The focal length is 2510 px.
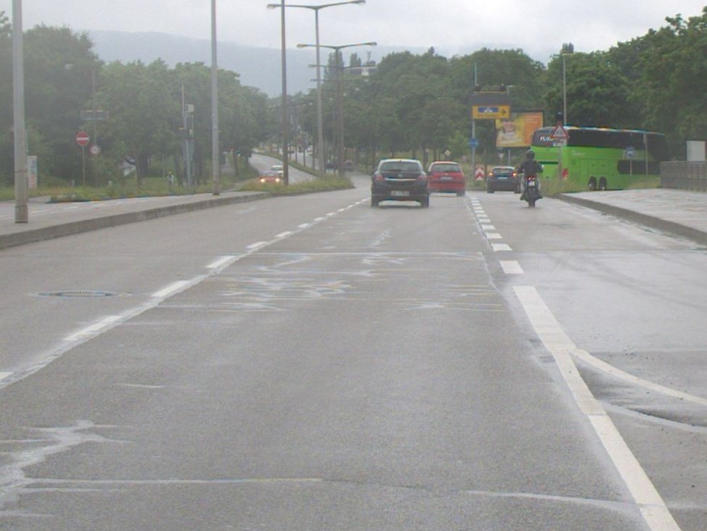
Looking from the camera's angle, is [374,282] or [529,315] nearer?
[529,315]

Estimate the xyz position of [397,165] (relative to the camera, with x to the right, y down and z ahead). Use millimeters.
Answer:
(1273, -2872, 72659)

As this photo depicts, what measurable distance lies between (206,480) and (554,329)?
391 inches

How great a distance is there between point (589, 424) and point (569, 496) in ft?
9.18

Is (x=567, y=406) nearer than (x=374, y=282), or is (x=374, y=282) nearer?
(x=567, y=406)

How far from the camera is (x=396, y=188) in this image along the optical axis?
72.1 metres

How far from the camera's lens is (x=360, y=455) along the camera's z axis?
12.3 meters

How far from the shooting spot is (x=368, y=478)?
11.2 metres

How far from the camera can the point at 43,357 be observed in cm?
1738

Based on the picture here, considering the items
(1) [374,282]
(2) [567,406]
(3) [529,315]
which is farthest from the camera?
(1) [374,282]

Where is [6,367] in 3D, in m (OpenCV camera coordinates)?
(-2.26, 0.66, 16.41)

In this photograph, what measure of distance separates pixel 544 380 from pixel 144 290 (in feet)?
31.2

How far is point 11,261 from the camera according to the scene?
3042 cm

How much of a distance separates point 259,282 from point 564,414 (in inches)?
504

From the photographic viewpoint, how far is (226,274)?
28115mm

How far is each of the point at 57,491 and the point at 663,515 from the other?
8.54 feet

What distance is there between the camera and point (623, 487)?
10955 millimetres

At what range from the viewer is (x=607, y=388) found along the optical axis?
15.7m

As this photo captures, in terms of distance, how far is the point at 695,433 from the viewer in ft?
43.3

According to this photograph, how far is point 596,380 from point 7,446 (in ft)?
16.2

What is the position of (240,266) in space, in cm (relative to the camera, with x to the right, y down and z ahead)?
(-134, 2, 2977)

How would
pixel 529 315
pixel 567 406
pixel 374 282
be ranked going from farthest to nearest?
1. pixel 374 282
2. pixel 529 315
3. pixel 567 406
